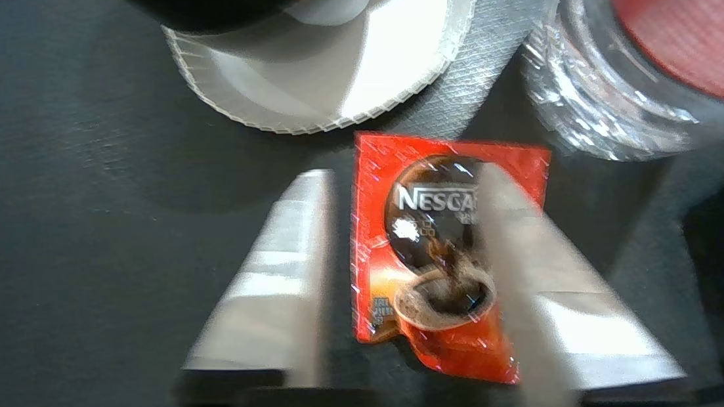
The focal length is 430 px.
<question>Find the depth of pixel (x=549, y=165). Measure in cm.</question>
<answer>about 15.4cm</answer>
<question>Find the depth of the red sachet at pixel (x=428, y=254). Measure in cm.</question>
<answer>about 14.4cm</answer>
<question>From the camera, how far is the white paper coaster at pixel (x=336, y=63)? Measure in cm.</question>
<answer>about 16.0cm</answer>
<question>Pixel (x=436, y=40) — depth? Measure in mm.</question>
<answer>about 158mm</answer>
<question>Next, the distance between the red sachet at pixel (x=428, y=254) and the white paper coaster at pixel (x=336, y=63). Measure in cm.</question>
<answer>about 7.8cm</answer>
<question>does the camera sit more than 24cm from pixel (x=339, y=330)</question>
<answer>no</answer>
